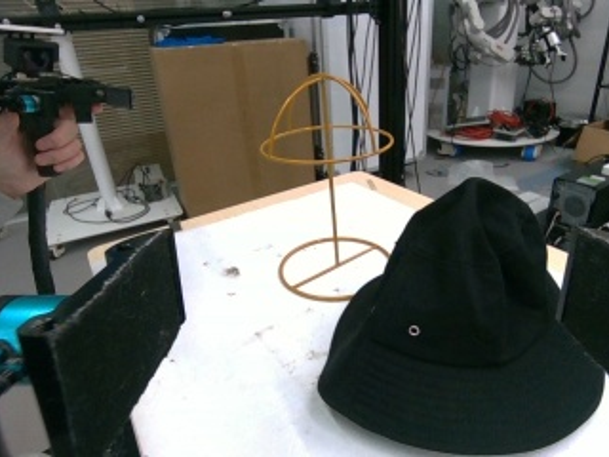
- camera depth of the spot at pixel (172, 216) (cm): 217.1
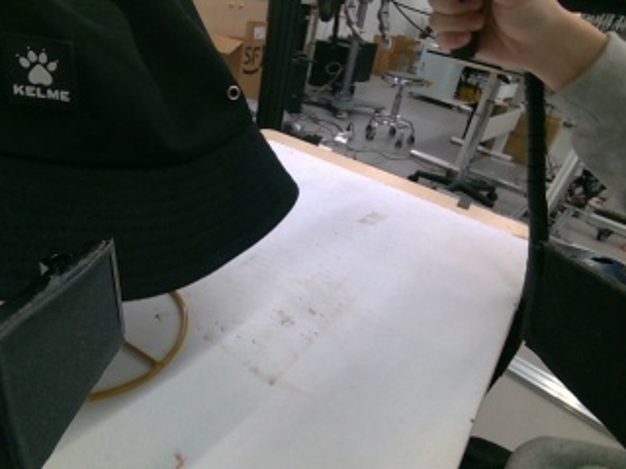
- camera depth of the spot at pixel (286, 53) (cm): 175.4
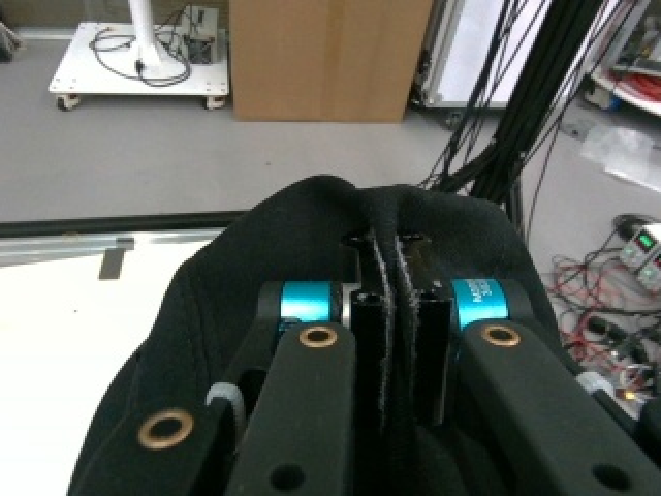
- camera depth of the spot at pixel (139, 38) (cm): 185.6
